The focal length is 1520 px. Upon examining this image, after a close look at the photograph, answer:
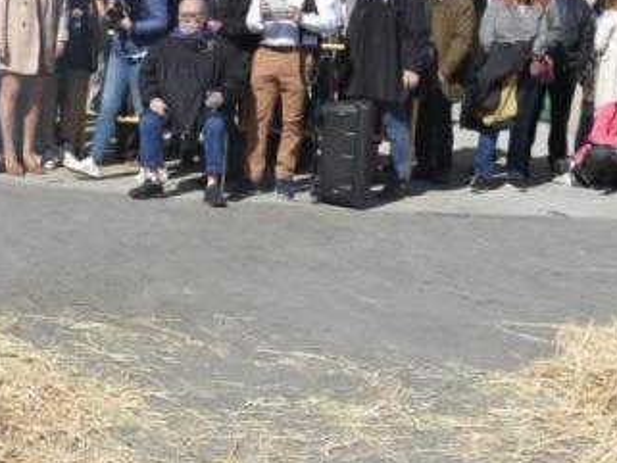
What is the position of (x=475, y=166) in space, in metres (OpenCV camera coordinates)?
(1.45, -0.58, 13.72)

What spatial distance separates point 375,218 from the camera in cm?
1147

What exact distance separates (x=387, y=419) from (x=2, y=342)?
1.61m

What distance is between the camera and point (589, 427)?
6.02m

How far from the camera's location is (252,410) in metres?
6.12

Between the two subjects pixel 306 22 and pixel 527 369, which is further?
pixel 306 22

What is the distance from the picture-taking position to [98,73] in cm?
1511

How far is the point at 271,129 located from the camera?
41.8 ft

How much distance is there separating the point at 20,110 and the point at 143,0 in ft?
4.57

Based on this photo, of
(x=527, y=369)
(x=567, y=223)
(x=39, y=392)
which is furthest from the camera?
(x=567, y=223)

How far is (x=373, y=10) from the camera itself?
39.3 ft

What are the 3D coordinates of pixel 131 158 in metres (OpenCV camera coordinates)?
(-1.61, -0.66, 13.80)

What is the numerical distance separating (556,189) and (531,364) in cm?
696

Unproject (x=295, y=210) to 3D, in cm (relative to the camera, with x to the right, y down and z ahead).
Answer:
(-11, -16, 1162)

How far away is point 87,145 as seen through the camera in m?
14.5

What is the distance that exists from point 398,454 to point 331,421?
1.35ft

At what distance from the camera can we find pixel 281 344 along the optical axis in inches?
286

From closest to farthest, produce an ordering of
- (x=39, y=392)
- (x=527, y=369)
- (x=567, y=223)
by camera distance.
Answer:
(x=39, y=392)
(x=527, y=369)
(x=567, y=223)

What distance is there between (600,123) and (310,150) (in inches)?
108

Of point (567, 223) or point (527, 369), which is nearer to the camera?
point (527, 369)

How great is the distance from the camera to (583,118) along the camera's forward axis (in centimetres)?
1456

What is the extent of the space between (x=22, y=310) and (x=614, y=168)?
24.9ft

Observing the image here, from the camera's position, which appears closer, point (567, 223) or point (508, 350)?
point (508, 350)
